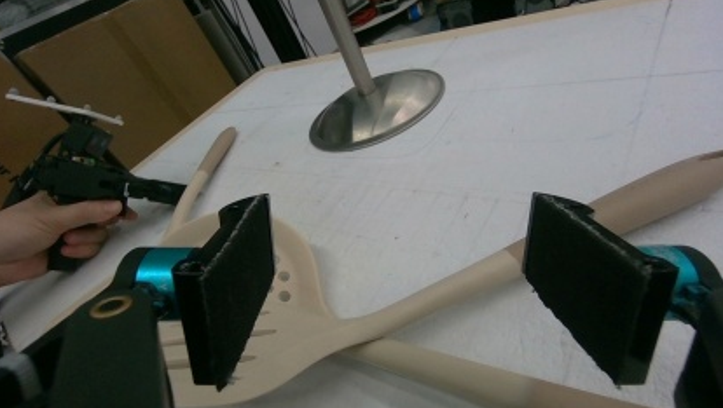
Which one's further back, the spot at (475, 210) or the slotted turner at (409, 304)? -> The spot at (475, 210)
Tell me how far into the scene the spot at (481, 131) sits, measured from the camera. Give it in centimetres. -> ~28.7 centimetres
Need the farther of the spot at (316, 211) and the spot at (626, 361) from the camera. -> The spot at (316, 211)
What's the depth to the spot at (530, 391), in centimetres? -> ~12.9 centimetres
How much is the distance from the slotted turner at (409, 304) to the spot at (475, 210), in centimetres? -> ~8.4 centimetres
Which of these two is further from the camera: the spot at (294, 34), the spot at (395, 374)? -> The spot at (294, 34)
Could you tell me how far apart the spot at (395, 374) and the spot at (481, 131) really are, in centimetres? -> ~19.3 centimetres
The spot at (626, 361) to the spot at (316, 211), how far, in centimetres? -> ~24.2 centimetres
